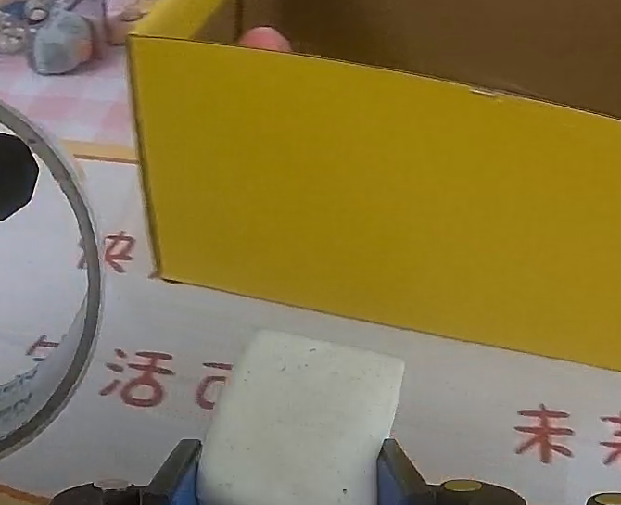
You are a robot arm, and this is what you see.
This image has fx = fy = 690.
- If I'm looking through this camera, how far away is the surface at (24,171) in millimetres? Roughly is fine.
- 129mm
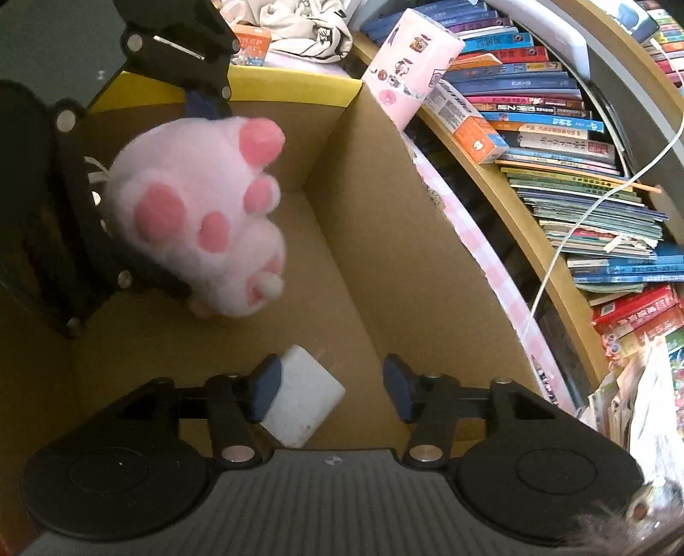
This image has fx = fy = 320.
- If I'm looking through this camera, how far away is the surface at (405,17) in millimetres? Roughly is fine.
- 265mm
